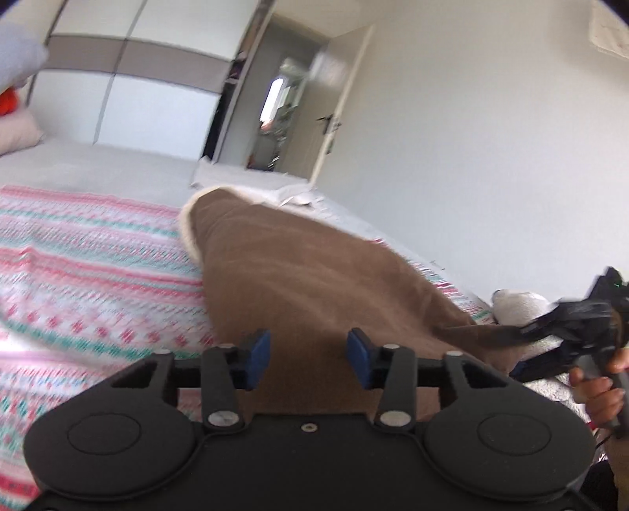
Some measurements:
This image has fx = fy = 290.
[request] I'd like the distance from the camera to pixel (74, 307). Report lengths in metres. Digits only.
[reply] 0.253
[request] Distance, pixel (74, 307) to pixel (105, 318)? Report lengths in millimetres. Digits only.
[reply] 46
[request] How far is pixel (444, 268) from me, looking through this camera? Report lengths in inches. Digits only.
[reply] 57.3
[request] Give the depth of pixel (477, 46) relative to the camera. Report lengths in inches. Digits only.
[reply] 46.3
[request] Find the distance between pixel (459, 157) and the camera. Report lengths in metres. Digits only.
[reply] 1.378
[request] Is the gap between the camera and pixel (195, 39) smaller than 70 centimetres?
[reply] No.
